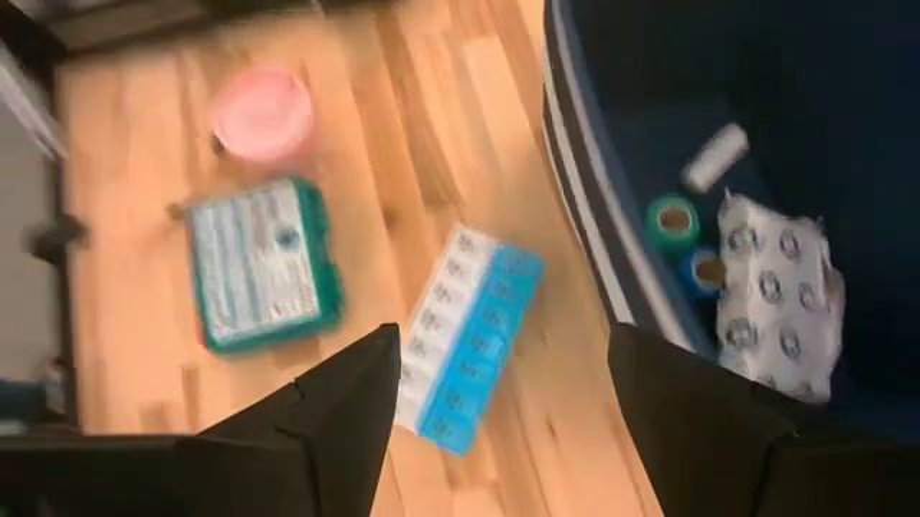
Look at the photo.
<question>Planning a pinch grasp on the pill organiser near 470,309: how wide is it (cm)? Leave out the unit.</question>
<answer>9.2</answer>
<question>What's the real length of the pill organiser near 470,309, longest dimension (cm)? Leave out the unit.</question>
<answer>18.1</answer>
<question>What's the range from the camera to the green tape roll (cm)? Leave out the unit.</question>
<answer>42.1</answer>
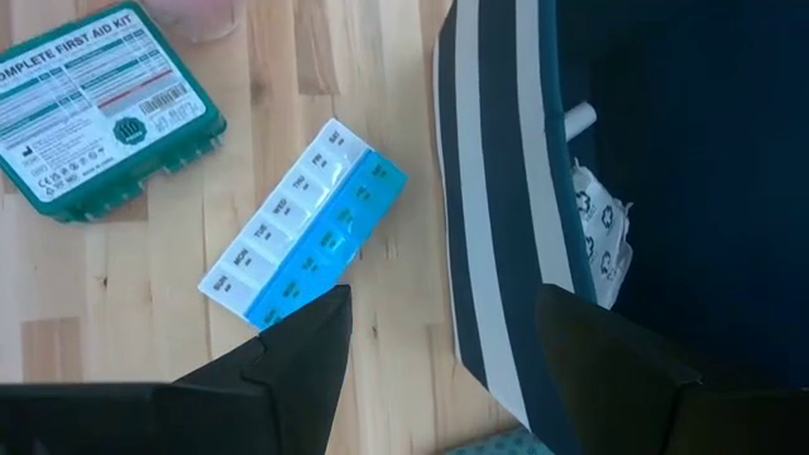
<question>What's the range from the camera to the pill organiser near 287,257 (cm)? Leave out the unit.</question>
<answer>35.2</answer>
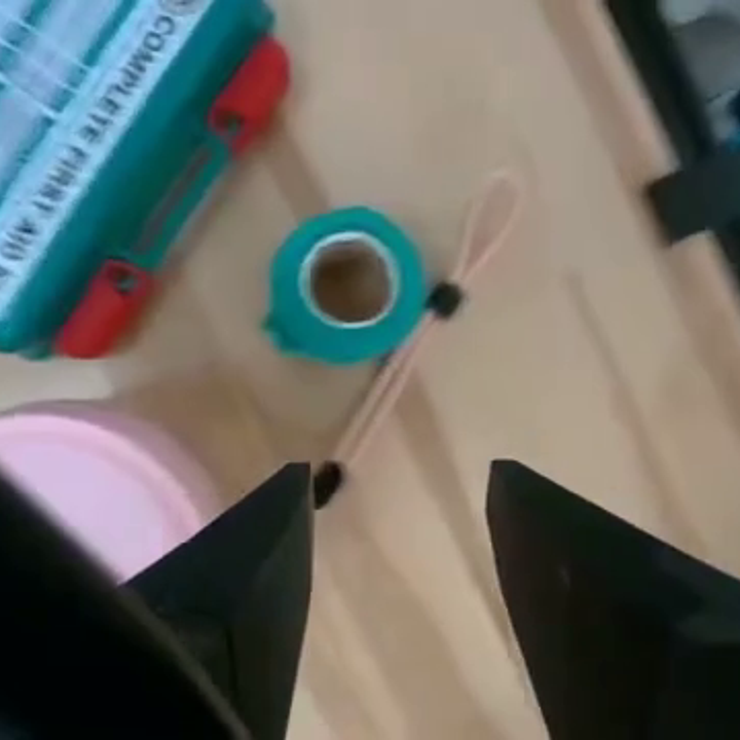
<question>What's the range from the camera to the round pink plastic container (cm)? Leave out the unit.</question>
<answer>17.0</answer>
